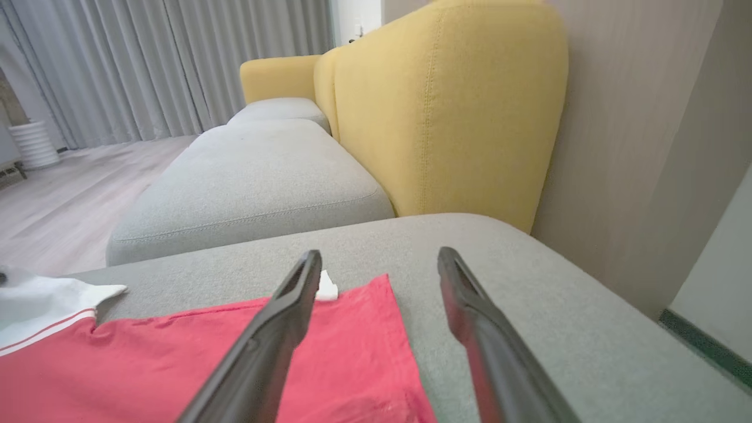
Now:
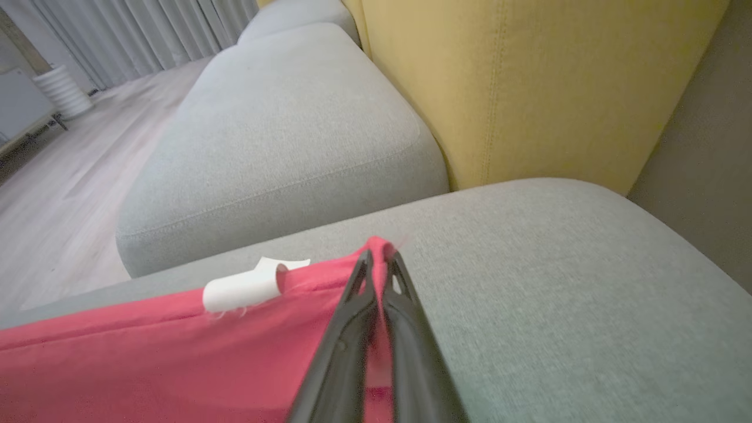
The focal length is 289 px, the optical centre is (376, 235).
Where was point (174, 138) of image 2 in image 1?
[174, 177]
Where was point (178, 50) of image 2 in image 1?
[161, 126]
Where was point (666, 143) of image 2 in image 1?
[543, 205]
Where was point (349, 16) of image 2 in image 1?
[324, 118]
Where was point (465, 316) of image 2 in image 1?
[399, 260]
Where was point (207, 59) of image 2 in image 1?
[188, 135]
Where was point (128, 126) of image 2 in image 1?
[96, 181]
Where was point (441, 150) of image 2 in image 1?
[391, 203]
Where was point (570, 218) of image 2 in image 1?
[468, 225]
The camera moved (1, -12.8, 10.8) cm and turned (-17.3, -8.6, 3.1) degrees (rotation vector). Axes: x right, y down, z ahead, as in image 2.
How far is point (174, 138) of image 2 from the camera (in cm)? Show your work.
Same point in image 1: (174, 177)
Lens distortion: small
With the camera's turn undone = (174, 177) rotated by (17.3, 8.6, -3.1) degrees = (211, 98)
Shift in y = 98 - 138 = -40 px
Pixels from centre = 98 - 235 = -137 px
Depth = (focal length * move down - pixels from centre * move ahead) / shift = (289 * (-12.8) - (-137) * 10.8) / (-40) = (-3699.2 - (-1479.6)) / (-40) = -2219.6 / (-40) = 55.5 cm
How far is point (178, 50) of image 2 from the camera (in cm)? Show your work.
Same point in image 1: (161, 126)
Lens distortion: small
With the camera's turn undone = (161, 126) rotated by (17.3, 8.6, -3.1) degrees = (186, 41)
Shift in y = 41 - 50 = -9 px, too small to triangulate
Estimated depth ≈ 278.0 cm
